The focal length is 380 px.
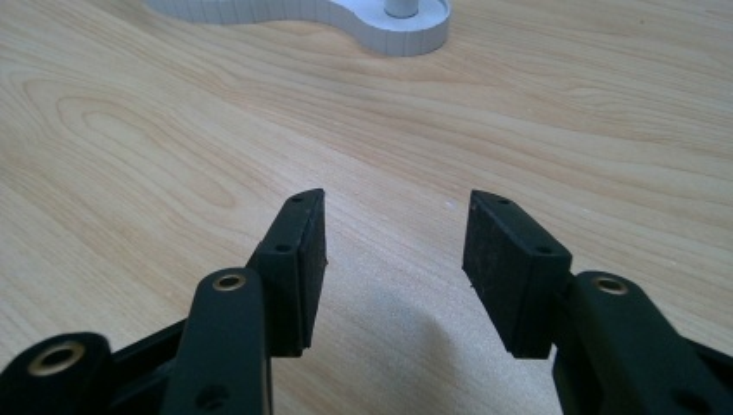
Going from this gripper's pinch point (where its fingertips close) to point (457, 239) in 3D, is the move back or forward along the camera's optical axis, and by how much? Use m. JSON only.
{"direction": "forward", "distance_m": 0.029}

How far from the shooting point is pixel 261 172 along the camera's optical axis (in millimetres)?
162

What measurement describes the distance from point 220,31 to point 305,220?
0.20 metres

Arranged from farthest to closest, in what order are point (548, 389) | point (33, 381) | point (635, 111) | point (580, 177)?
point (635, 111) → point (580, 177) → point (548, 389) → point (33, 381)

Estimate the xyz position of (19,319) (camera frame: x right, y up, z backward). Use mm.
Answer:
(-113, -37, -123)

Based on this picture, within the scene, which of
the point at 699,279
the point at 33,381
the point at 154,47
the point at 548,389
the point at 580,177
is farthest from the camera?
the point at 154,47

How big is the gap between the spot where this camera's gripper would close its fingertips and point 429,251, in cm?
3.1

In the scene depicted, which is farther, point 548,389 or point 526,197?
point 526,197

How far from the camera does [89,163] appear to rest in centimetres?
16.5

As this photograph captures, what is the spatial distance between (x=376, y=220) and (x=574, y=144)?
4.02 inches

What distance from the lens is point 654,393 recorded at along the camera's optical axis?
1.81 inches

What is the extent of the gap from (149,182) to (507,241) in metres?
0.15

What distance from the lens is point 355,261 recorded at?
0.445ft

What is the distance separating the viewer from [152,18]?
0.24 metres

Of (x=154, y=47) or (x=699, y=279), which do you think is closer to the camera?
(x=699, y=279)

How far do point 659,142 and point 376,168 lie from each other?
134 mm

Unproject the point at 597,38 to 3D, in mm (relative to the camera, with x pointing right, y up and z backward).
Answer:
(143, 104, -230)

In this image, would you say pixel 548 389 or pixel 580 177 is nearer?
pixel 548 389

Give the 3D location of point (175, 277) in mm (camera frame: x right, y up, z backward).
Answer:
(-67, -25, -132)

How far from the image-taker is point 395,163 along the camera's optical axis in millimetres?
165

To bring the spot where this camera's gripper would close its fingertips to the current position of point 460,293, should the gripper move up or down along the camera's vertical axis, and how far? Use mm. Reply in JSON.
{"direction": "down", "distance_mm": 23}

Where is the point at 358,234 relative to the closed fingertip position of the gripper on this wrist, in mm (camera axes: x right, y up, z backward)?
(-12, -4, -31)

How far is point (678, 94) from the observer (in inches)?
7.73

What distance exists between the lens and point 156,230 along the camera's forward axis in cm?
14.3

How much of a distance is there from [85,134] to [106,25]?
0.11 m

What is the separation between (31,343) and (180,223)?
0.186ft

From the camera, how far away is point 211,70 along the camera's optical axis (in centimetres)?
20.8
